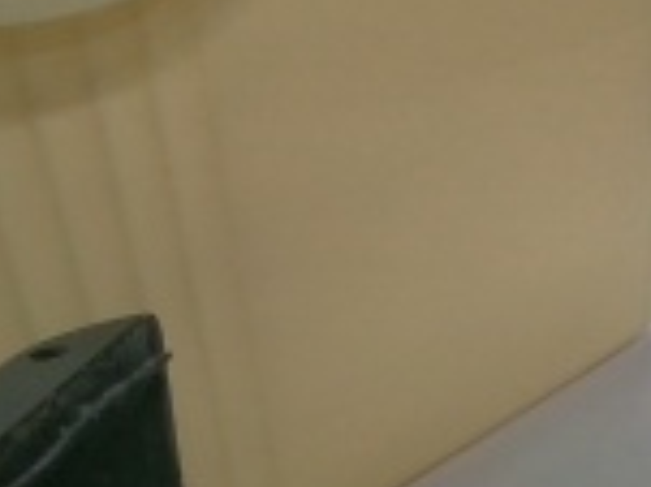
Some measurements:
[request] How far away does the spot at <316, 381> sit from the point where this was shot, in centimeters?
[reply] 20.8 cm
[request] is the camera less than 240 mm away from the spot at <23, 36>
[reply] yes
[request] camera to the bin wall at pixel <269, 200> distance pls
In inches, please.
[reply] 7.3 in
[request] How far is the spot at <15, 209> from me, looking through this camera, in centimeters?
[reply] 15.8 cm
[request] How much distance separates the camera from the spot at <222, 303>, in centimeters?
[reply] 18.7 cm
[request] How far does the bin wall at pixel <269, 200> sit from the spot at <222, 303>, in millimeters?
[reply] 22 mm
